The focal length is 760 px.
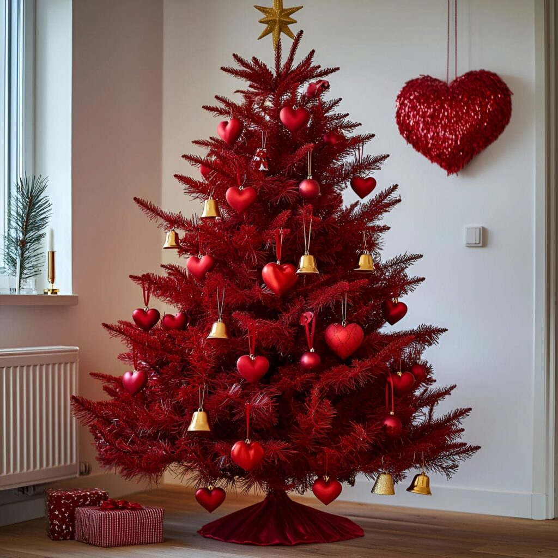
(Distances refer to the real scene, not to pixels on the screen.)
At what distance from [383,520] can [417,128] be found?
1.53 m

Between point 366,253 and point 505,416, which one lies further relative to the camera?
point 505,416

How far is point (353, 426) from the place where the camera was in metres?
2.15

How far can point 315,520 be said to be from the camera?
2502 millimetres

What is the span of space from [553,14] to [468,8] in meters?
0.33

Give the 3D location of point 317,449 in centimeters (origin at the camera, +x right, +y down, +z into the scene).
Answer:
(11, 49, 217)

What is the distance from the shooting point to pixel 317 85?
2.38 meters

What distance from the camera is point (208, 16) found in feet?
11.7

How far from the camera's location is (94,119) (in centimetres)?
323

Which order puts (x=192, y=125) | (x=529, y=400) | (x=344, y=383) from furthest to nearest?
(x=192, y=125) → (x=529, y=400) → (x=344, y=383)

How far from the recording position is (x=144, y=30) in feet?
11.6

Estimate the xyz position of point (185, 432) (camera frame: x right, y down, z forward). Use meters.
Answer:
(-0.28, 0.45, 2.25)

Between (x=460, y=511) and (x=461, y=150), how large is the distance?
1415mm

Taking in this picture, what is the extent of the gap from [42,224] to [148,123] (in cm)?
81

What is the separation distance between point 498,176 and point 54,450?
1.99 meters

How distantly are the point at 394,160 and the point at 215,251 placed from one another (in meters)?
1.17

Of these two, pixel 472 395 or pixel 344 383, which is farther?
pixel 472 395

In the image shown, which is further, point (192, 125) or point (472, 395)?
point (192, 125)

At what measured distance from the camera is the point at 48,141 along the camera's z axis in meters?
3.14

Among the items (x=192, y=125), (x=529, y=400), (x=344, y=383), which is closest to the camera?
(x=344, y=383)

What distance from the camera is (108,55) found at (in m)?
3.31

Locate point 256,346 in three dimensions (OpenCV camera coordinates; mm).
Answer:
(-65, 201, 2256)

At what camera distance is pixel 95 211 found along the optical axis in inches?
126
